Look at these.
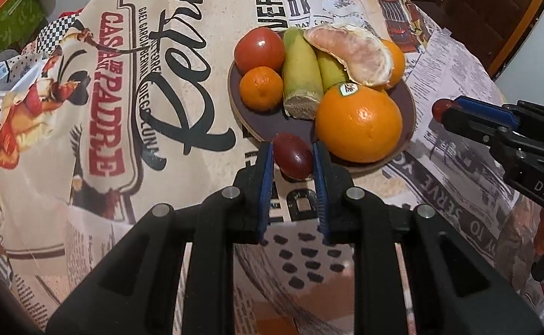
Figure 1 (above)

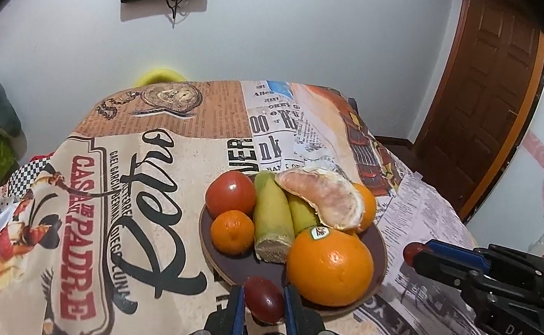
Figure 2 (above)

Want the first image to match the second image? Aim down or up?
up
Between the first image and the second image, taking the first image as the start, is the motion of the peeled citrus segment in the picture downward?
yes
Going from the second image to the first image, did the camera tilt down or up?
down
